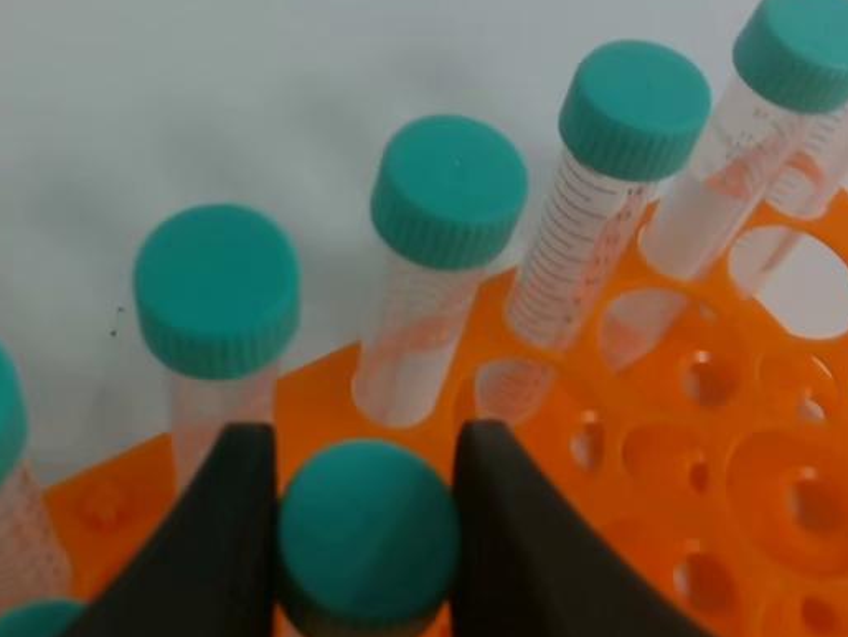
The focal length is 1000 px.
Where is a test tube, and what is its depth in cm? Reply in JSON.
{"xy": [367, 535], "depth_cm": 10.7}
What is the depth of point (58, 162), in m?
0.318
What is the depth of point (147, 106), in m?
0.339
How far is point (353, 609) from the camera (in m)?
0.101
